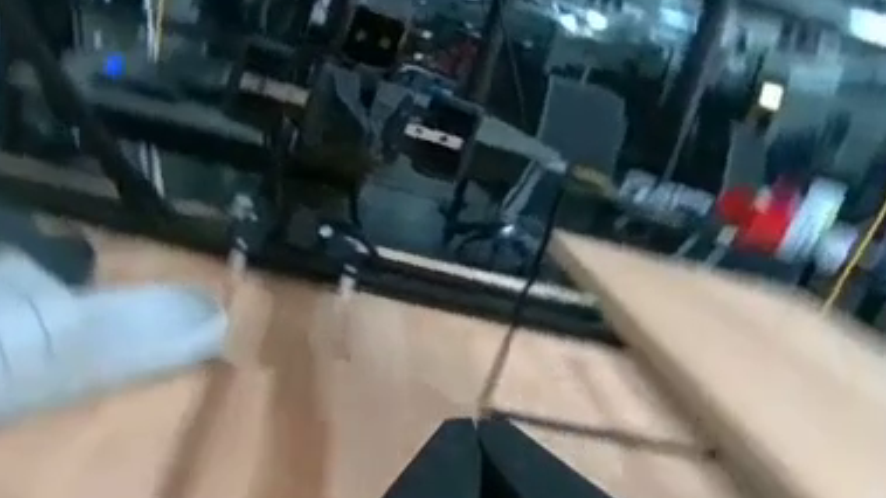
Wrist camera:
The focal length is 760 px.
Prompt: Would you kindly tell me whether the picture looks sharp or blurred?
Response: Blurred

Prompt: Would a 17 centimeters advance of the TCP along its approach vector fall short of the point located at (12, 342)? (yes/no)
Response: Yes.

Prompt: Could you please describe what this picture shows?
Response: A blurry, tilted view over a light wood-coloured surface, with a pale rounded object at the left, a dark gripper tip at the bottom, and a cluttered room with chairs and bright lights behind.

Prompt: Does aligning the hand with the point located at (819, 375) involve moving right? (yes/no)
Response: Yes.

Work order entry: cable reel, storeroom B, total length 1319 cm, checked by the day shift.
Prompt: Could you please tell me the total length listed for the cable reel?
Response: 1319 cm

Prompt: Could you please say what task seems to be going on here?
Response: The gripper seems to be moving over a wood-coloured work surface, but the exact task isn't clear.

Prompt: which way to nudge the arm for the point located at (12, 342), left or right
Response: Left.

